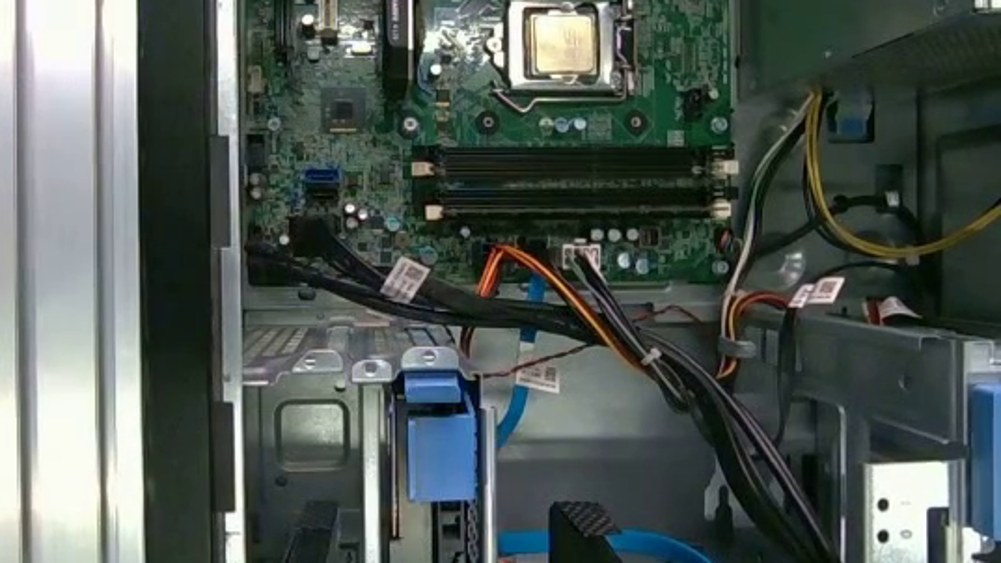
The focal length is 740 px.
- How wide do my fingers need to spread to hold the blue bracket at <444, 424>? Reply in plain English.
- Probably around 21 mm.
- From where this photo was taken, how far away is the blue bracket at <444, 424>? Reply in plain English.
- Roughly 227 mm from the viewpoint.
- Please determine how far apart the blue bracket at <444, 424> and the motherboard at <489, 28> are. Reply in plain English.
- Looks like 218 mm.
